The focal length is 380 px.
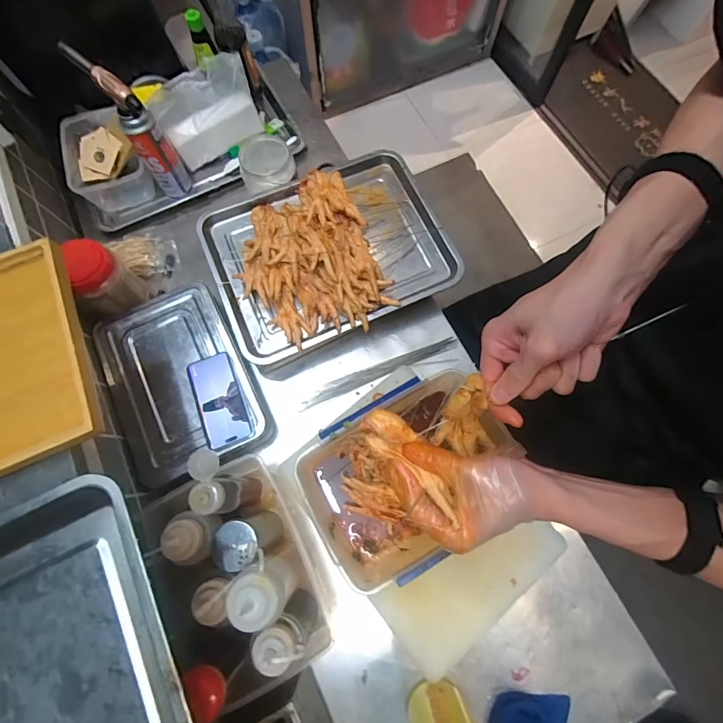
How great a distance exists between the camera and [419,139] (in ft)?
5.824

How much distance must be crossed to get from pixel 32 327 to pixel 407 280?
55.1 cm

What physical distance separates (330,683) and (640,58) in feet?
9.303

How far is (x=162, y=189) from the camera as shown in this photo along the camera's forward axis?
2.665ft

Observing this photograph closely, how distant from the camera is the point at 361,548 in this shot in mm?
602

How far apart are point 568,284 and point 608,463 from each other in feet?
0.764

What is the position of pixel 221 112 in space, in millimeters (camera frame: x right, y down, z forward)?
(-288, -512, 783)

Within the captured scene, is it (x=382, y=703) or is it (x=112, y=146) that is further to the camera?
(x=112, y=146)

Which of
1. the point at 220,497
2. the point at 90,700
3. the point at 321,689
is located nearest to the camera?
the point at 90,700

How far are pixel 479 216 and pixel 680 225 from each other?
1450 mm

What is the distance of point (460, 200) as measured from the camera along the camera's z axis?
1665 millimetres

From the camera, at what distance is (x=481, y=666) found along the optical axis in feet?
1.876

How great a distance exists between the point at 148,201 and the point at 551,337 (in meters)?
0.878

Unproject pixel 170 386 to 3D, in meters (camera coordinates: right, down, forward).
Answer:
(-0.324, 0.042, 0.646)

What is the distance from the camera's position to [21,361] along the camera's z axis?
1.452 feet

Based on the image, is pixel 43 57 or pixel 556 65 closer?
pixel 43 57

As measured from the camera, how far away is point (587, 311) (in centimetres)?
28.8

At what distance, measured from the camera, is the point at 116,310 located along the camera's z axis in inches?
26.67

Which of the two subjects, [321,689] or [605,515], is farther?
[321,689]

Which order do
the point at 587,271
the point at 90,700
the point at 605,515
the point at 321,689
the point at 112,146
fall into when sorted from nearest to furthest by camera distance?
the point at 587,271, the point at 605,515, the point at 90,700, the point at 321,689, the point at 112,146

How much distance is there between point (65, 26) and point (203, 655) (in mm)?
1204

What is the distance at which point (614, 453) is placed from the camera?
401mm

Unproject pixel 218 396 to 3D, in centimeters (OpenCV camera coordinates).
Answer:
(-23.6, 5.8, 62.9)
